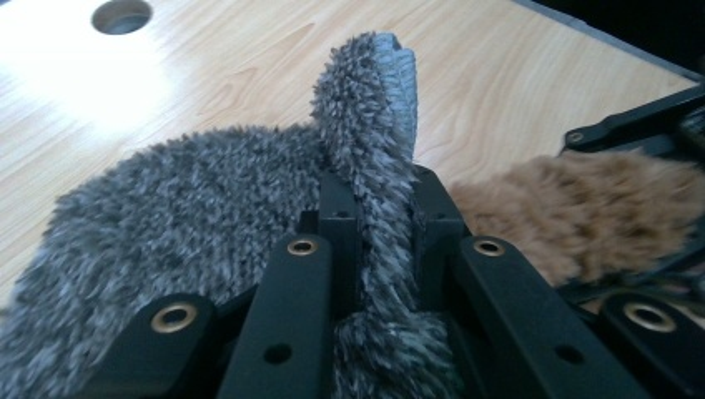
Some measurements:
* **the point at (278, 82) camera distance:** 29 centimeters
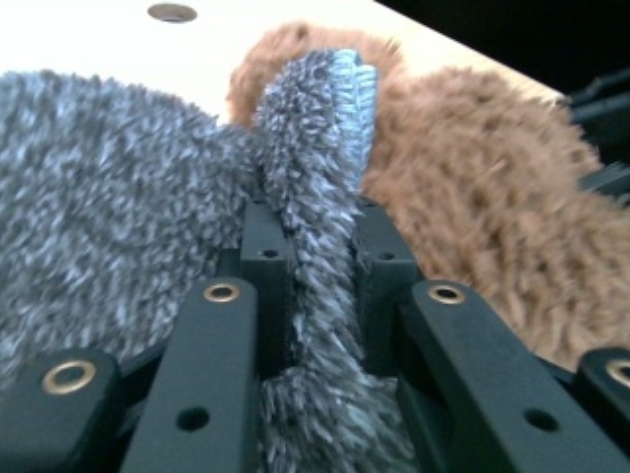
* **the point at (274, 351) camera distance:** 9 centimeters
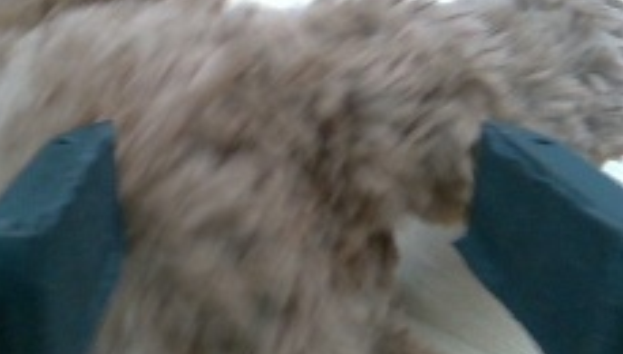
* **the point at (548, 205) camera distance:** 8 centimeters
